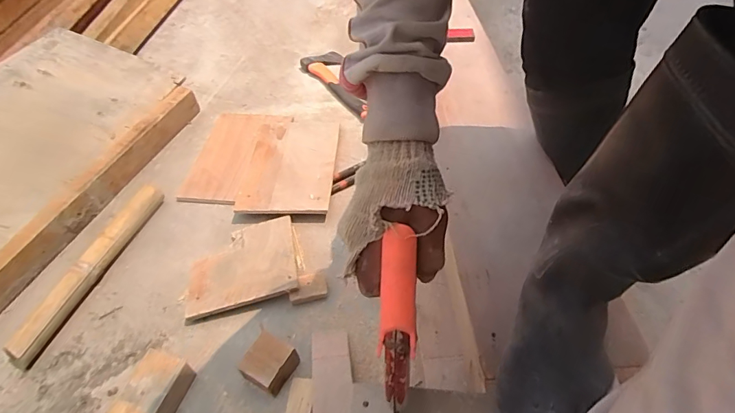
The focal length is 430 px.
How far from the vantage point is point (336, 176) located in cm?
98.2

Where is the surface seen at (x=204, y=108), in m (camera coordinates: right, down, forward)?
(-0.464, -0.278, 1.207)

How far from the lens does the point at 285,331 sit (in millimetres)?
750

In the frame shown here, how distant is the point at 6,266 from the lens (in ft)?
2.65

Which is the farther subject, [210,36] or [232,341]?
[210,36]

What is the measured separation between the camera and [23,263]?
836 mm

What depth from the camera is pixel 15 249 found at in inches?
32.21

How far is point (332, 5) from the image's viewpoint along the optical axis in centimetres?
155.1

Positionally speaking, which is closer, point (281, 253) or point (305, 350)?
point (305, 350)

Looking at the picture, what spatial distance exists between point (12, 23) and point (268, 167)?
3.890 ft

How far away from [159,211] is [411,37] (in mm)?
802

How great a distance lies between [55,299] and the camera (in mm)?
767

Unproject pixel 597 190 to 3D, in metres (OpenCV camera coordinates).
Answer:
(0.199, -0.014, 0.366)

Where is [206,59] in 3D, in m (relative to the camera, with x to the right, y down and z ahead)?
(-0.528, -0.483, 1.386)

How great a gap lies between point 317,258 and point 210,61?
88.5 centimetres

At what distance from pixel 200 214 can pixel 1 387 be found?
1.426ft

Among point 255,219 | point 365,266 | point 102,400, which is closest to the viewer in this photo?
point 365,266

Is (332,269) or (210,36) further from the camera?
(210,36)

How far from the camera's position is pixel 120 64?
1273 millimetres

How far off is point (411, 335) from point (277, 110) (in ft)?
3.16

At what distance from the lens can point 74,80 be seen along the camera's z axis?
1174 millimetres

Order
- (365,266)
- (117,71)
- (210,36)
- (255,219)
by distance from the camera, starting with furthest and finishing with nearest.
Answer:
(210,36), (117,71), (255,219), (365,266)

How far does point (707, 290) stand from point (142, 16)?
5.950ft
